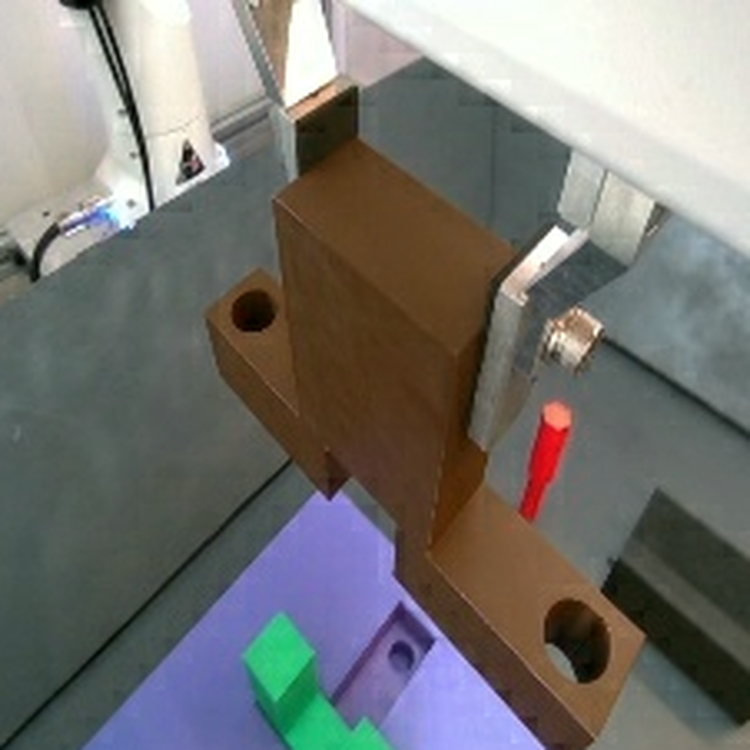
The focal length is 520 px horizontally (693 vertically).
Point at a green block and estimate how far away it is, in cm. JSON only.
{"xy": [280, 662], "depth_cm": 30.1}
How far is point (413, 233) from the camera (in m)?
0.138
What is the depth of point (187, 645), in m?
0.361
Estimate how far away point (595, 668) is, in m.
0.173
